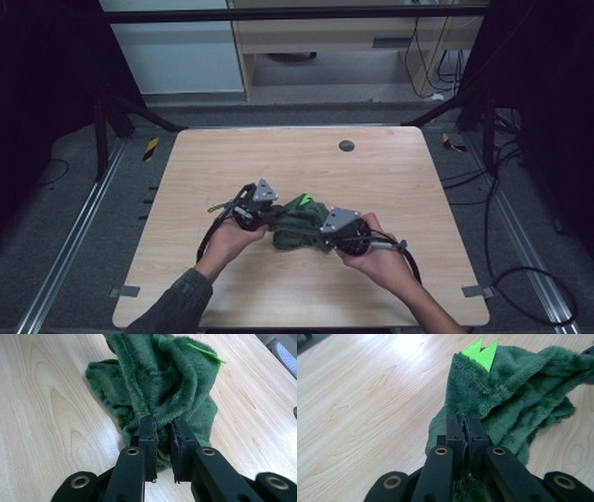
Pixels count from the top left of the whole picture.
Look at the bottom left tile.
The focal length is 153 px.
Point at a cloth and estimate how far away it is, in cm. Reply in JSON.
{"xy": [157, 376], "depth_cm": 10.9}
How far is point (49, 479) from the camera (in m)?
0.139
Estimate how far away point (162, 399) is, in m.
0.116
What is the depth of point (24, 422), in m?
0.152
